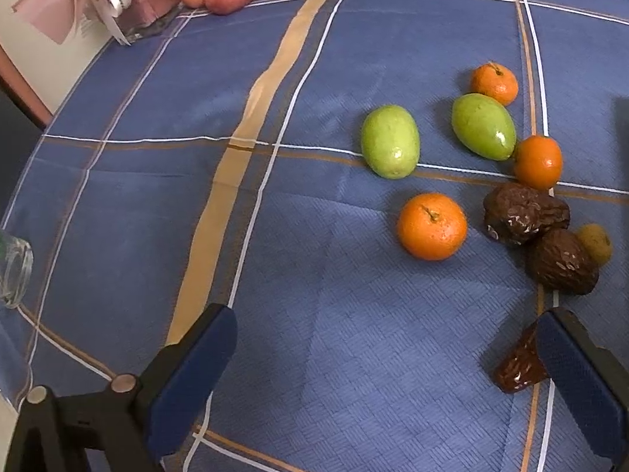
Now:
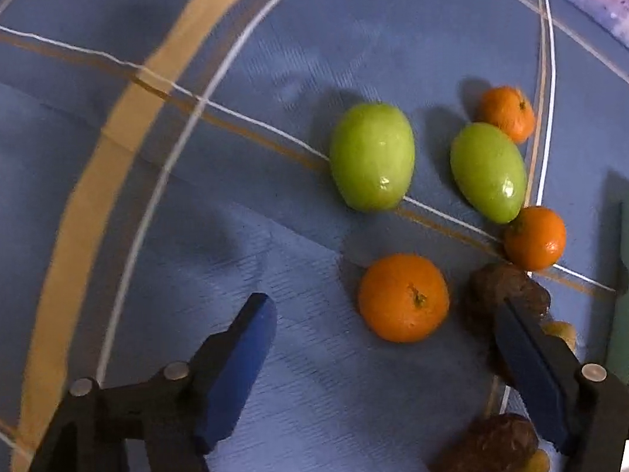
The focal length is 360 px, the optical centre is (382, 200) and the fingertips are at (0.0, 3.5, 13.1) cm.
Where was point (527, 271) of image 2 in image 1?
[538, 189]
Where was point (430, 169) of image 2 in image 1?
[444, 142]
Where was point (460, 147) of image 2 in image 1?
[455, 116]
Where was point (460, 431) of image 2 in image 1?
[510, 339]
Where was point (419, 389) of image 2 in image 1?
[466, 301]
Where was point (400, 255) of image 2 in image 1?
[418, 195]
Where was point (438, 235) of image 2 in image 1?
[459, 184]
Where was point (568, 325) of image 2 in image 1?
[596, 225]
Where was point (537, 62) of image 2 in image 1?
[519, 37]
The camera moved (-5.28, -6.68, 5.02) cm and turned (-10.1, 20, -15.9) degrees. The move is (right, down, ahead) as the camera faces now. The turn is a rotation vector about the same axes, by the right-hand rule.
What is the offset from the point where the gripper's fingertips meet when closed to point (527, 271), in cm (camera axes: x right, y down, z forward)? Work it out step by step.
Match in image 1: (538, 189)
Lens distortion: small
Corrected for the turn = (538, 189) rotated by (10.1, -20, 15.9) degrees = (412, 152)
Parallax in y = 152 - 271 = -119 px
Pixels from centre = 152 - 200 = -48 px
Depth = (focal length * move down - pixels from centre * move ahead) / parallax = (360 * (-6.68) - (-48) * 5.02) / (-119) = (-2404.8 - (-240.96)) / (-119) = -2163.84 / (-119) = 18.2 cm
Right of the camera ≈ 7.9 cm
Down from the camera ≈ 3.8 cm
Offset = (right, down, depth) - fingertips = (7.9, 3.8, 18.2) - (0.0, 3.5, 13.1) = (7.9, 0.3, 5.1) cm
Is that point where the fingertips would close? no
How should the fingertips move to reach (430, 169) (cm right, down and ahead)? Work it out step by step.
Match in image 1: (444, 142)
Lens distortion: small
Corrected for the turn = (444, 142) rotated by (10.1, -20, 15.9) degrees = (342, 78)
Parallax in y = 78 - 169 = -91 px
Pixels from centre = 78 - 200 = -122 px
Depth = (focal length * move down - pixels from centre * move ahead) / parallax = (360 * (-6.68) - (-122) * 5.02) / (-91) = (-2404.8 - (-612.44)) / (-91) = -1792.36 / (-91) = 19.7 cm
Right of the camera = (x - centre x) * depth / focal length = (430 - 382) * 19.7 / 360 = 2.6 cm
Down from the camera = (y - centre y) * depth / focal length = (169 - 200) * 19.7 / 360 = -1.7 cm
Offset = (right, down, depth) - fingertips = (2.6, -1.7, 19.7) - (0.0, 3.5, 13.1) = (2.6, -5.2, 6.6) cm
Is that point where the fingertips would close? no
